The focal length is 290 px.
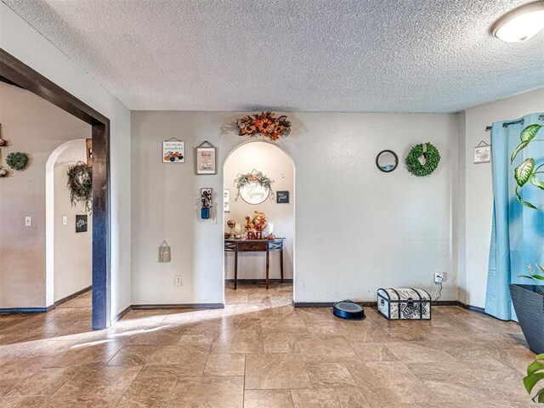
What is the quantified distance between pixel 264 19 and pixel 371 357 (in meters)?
2.55

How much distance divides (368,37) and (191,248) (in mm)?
2724

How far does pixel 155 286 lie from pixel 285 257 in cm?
211

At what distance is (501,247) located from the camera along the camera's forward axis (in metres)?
2.99

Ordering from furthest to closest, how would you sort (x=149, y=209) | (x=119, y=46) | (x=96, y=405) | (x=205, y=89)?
1. (x=149, y=209)
2. (x=205, y=89)
3. (x=119, y=46)
4. (x=96, y=405)

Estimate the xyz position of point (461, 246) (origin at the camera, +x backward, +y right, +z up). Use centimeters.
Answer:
(-346, 227, -51)

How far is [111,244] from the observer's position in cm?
294

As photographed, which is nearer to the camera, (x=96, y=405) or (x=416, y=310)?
(x=96, y=405)

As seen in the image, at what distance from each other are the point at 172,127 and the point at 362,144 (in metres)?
2.28

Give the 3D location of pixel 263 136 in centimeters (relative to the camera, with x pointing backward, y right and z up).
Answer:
(-339, -10, 80)

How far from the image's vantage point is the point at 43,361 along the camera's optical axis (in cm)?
223

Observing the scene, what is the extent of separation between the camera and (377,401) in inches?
69.7

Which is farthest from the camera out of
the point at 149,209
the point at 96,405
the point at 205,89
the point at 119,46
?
the point at 149,209

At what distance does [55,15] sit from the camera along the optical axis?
1.76m

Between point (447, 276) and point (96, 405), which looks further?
point (447, 276)

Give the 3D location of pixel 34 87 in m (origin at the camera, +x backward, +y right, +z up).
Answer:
(-1.93, -1.59, 0.78)

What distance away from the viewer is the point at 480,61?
228 centimetres

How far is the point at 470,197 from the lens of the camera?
3359mm

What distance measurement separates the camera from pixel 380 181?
3.51m

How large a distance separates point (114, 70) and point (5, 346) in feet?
8.33

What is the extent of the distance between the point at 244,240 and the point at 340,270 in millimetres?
1482

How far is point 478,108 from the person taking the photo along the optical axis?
3.28 metres

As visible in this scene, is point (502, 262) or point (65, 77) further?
point (502, 262)
